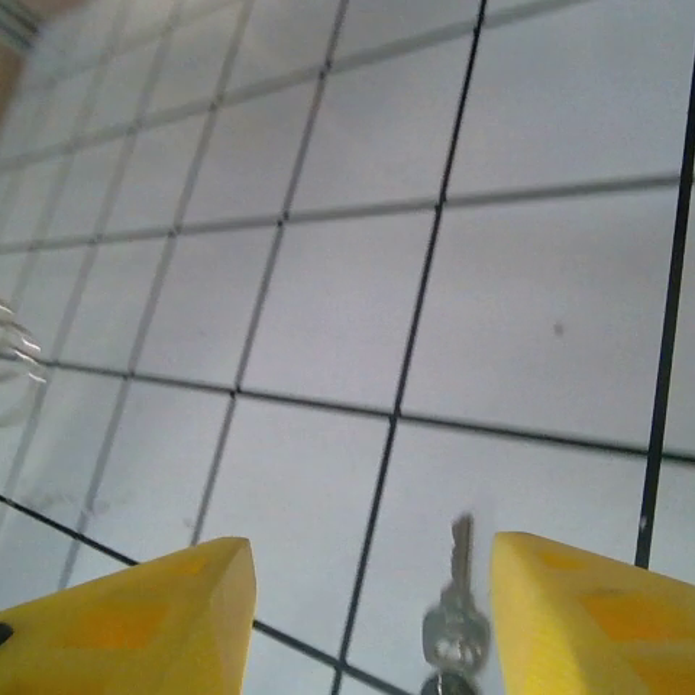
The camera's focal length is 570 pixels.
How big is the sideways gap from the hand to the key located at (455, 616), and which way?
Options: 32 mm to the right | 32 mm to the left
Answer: 32 mm to the right
